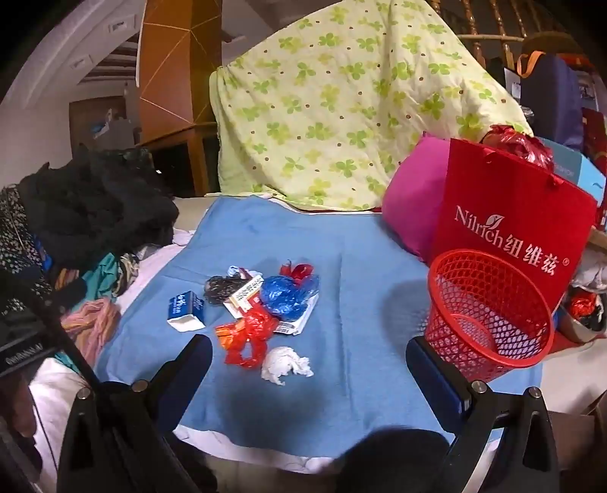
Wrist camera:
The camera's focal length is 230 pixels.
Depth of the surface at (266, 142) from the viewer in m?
The surface at (266, 142) sits 0.995 m from the camera.
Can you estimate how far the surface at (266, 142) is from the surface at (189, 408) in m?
From the surface at (189, 408) to the surface at (266, 142) it is 1.090 m.
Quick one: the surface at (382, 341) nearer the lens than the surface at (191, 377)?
no
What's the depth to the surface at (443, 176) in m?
The surface at (443, 176) is at a depth of 0.489 m.
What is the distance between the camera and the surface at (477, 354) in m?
From where the picture was taken, the surface at (477, 354) is about 0.196 m away.
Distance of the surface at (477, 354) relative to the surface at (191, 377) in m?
Measured in 3D, the distance from the surface at (191, 377) to the surface at (477, 354) is 0.271 m.
